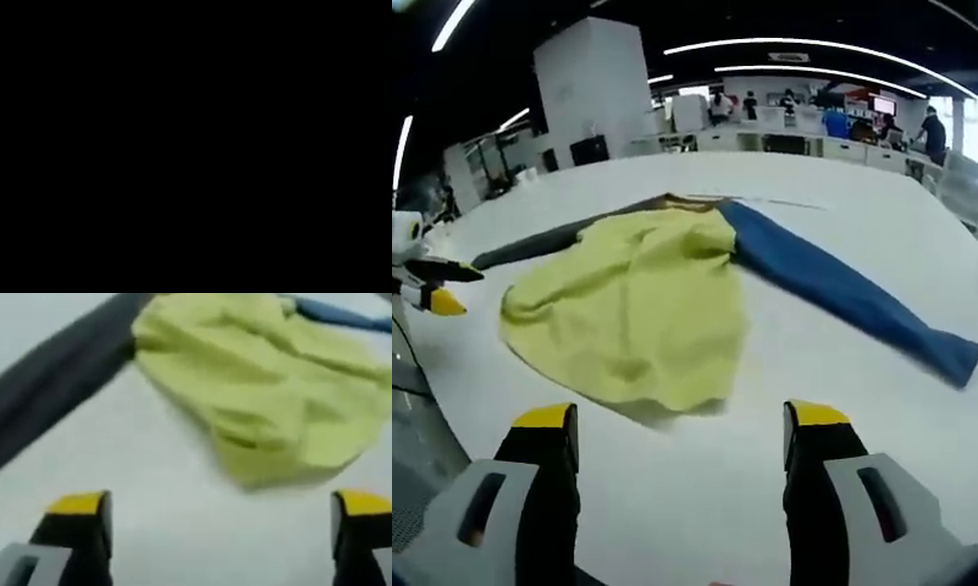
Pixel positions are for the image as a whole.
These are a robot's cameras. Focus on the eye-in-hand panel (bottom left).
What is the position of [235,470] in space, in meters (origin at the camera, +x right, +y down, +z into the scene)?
(0.027, 0.022, 0.173)

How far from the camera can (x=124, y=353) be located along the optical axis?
244 mm

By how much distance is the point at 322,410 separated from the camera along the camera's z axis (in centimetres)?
21.5

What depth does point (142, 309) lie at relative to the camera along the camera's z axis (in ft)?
1.002

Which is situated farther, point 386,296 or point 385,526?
point 386,296

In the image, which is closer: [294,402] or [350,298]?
[294,402]

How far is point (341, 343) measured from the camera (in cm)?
30.6

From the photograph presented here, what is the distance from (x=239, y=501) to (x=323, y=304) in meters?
0.447

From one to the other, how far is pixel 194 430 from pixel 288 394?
0.287 feet

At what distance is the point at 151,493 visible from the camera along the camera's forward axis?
0.166m

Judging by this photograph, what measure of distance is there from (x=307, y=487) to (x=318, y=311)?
13.56 inches

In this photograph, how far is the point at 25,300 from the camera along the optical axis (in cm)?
32.8

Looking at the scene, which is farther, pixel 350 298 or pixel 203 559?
pixel 350 298

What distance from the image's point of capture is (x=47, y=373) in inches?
8.54

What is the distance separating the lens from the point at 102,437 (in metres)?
0.189

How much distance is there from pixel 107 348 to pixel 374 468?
286mm

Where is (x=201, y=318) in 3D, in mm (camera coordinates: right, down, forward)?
(6, -147, 287)
